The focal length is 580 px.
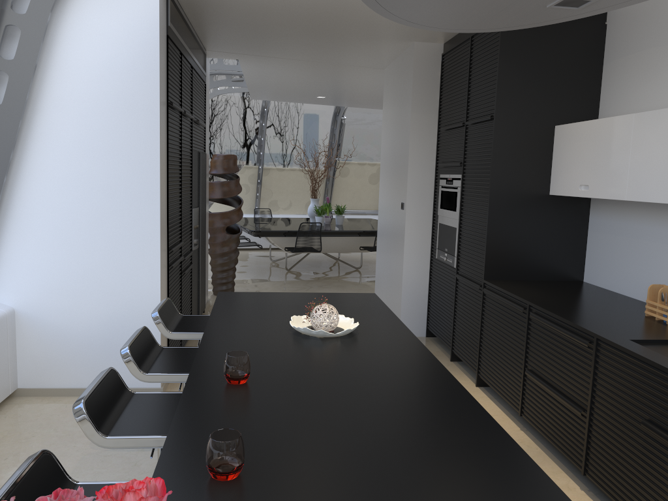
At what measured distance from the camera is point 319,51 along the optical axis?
6.13 meters

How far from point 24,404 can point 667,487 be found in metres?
3.80

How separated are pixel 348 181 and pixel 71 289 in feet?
30.4

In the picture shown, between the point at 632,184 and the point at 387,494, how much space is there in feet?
9.14

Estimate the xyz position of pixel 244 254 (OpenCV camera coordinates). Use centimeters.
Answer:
(-175, 8, 1139)

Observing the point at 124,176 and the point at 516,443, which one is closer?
the point at 516,443

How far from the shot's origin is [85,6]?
3768mm

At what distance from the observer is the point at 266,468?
4.88 ft

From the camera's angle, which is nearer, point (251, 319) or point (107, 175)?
point (251, 319)

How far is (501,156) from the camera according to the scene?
14.2 ft

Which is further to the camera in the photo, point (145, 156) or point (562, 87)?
point (562, 87)

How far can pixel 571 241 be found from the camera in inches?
176

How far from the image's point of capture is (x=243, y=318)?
300cm

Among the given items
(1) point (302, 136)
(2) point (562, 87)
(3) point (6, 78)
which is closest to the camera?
(3) point (6, 78)

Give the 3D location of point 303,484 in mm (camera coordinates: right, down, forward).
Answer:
(-76, 573, 1418)

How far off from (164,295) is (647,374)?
3.11 metres

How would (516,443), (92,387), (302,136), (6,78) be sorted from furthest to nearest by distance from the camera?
(302,136), (6,78), (92,387), (516,443)

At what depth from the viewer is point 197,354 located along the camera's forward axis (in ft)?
7.84

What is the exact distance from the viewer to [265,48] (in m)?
6.06

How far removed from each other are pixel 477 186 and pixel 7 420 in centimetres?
370

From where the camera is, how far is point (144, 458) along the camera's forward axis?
3237mm

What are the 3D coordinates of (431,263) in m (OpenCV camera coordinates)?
(0.98, 0.13, 5.80)

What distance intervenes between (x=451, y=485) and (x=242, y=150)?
10948mm
